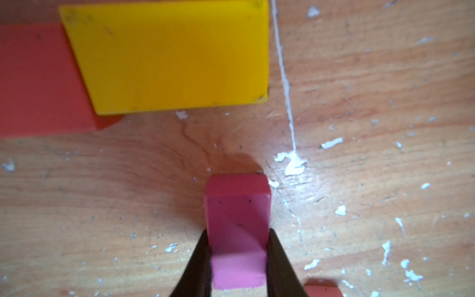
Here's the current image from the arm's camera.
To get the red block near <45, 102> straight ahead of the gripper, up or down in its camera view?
up
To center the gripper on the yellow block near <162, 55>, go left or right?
left
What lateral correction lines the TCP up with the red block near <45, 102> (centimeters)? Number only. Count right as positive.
-5.9
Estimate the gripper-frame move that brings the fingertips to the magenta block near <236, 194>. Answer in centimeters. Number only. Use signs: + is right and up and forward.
[-0.2, +3.8, -0.8]
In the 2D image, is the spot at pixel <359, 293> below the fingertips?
yes
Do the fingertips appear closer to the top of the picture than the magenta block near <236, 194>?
no
